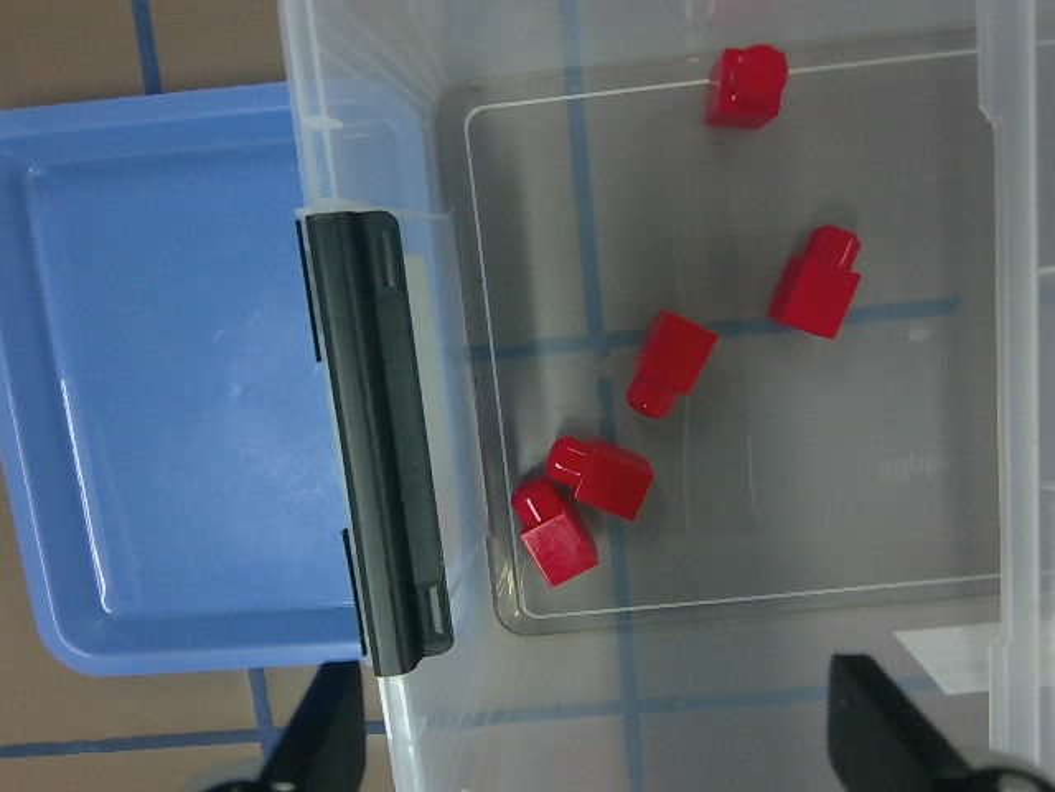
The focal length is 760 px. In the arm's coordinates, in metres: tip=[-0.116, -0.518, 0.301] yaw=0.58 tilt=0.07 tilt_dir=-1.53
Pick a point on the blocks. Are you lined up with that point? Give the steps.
Blocks: pixel (671, 358)
Spot straight below the gripper: (571, 412)
Error right in the picture ≈ 0.053 m
Error up in the picture ≈ 0.036 m
Picture right, in the arm's axes = (cos(yaw), sin(yaw)) = (cos(0.58), sin(0.58)) = (0.836, 0.548)
Picture up, in the arm's axes = (-sin(yaw), cos(yaw)) = (-0.548, 0.836)
Move = error right * picture right + error up * picture up = 0.053 * (0.836, 0.548) + 0.036 * (-0.548, 0.836) = (0.025, 0.059) m
New position = tip + move = (-0.116, -0.518) + (0.025, 0.059) = (-0.091, -0.459) m
Length of the move = sqrt(0.025^2 + 0.059^2) = 0.064 m
Lined up (within 0.02 m)? 0.064 >= 0.02, so no
